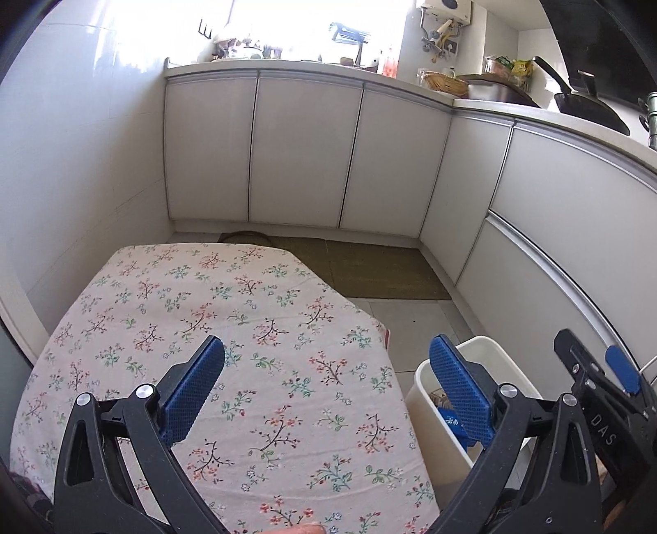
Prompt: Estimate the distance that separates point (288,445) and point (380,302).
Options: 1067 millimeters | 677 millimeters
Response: 677 millimeters

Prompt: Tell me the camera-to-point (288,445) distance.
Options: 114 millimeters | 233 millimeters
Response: 233 millimeters

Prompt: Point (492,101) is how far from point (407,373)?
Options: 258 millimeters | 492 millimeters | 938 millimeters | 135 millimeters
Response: 938 millimeters

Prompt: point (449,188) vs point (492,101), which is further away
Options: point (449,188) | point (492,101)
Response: point (449,188)

